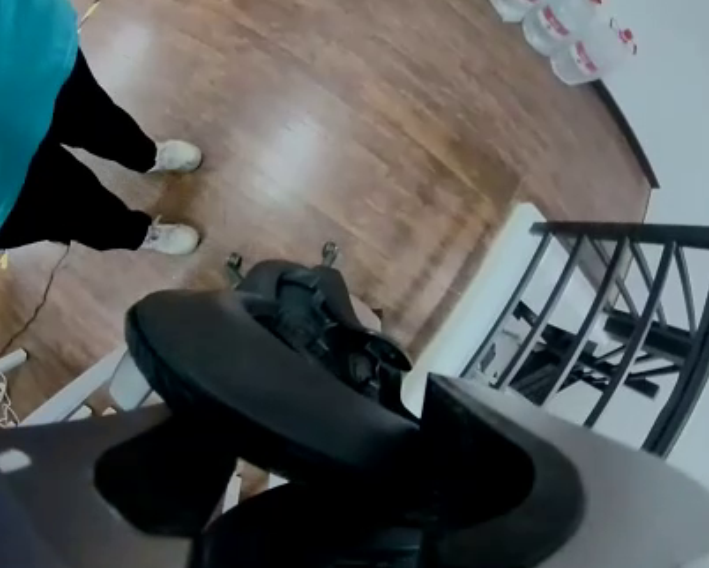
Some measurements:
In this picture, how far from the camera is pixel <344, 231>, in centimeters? 103.1 cm
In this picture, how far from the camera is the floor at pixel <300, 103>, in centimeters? 89.4 cm
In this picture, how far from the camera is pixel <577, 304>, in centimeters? 109.0 cm
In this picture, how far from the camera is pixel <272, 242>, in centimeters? 99.3 cm
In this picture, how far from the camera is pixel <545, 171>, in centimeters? 113.6 cm
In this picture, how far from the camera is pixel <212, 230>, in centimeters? 94.2 cm
